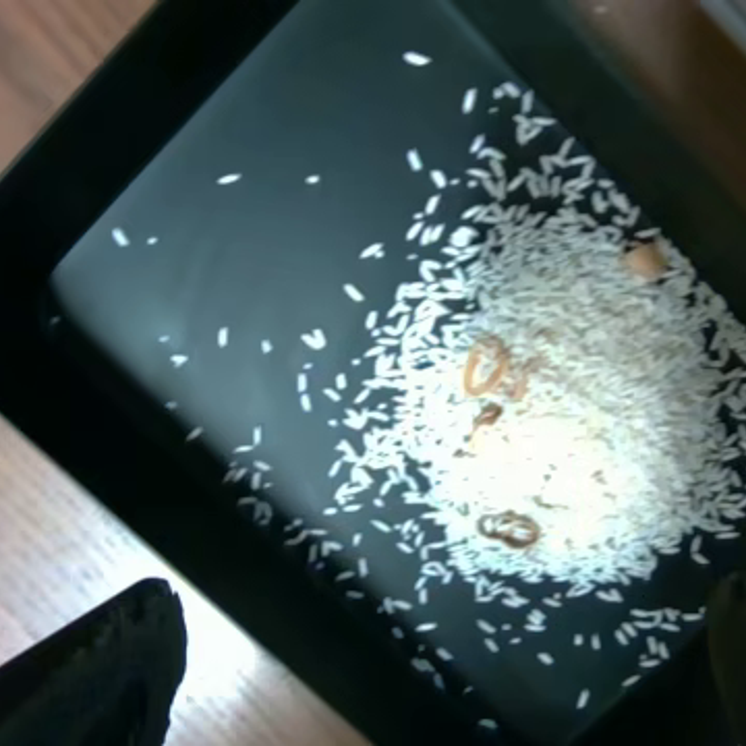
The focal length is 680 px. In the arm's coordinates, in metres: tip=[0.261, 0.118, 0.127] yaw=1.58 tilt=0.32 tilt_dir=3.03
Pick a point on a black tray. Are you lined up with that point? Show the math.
Black tray: at (77, 376)
Where the gripper would land: (421, 418)
Gap right in the picture ≈ -0.115 m
Gap up in the picture ≈ 0.013 m
Picture right, in the arm's axes = (cos(yaw), sin(yaw)) = (cos(1.58), sin(1.58)) = (-0.009, 1.000)
Picture up, in the arm's axes = (-sin(yaw), cos(yaw)) = (-1.000, -0.009)
Move = gap right · picture right + gap up · picture up = -0.115 · (-0.009, 1.000) + 0.013 · (-1.000, -0.009) = (-0.012, -0.115) m
New position = tip + move = (0.261, 0.118) + (-0.012, -0.115) = (0.249, 0.003) m
Length of the move = √((-0.012)² + (-0.115)²) = 0.116 m
Lined up (within 0.02 m)? 0.116 ≥ 0.02, so no
